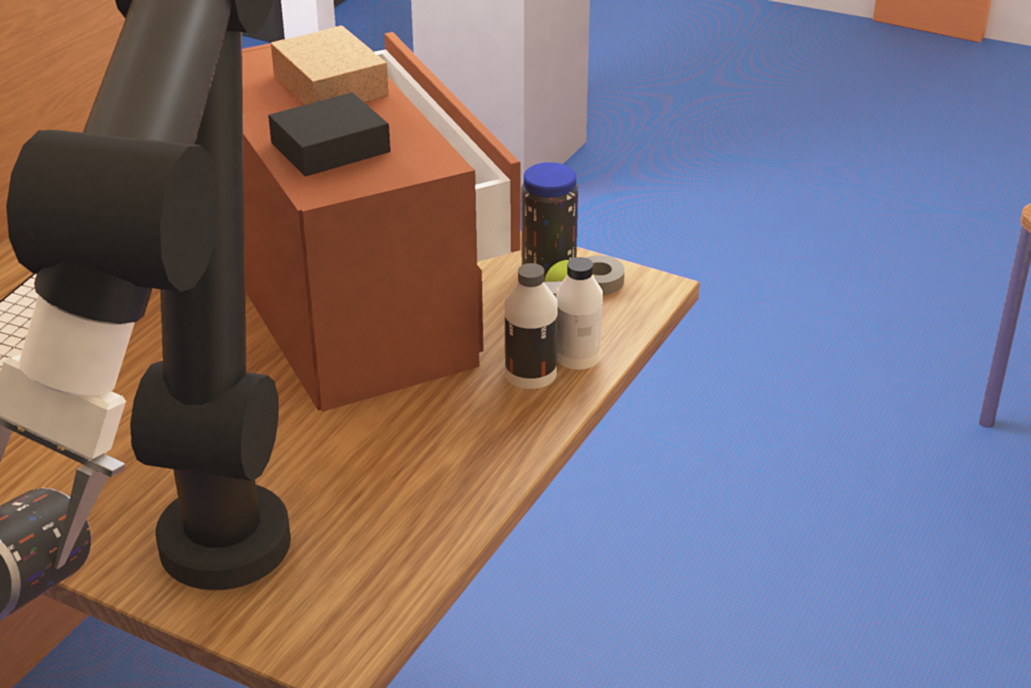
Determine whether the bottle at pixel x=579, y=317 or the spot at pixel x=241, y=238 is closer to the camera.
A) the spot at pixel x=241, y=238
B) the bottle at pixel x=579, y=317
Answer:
A
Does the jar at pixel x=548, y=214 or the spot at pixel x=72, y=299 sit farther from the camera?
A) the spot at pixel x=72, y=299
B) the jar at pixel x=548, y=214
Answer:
B
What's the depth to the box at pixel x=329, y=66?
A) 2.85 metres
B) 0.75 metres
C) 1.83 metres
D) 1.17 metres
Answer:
C
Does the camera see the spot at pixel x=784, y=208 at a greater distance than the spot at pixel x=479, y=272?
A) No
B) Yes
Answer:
B
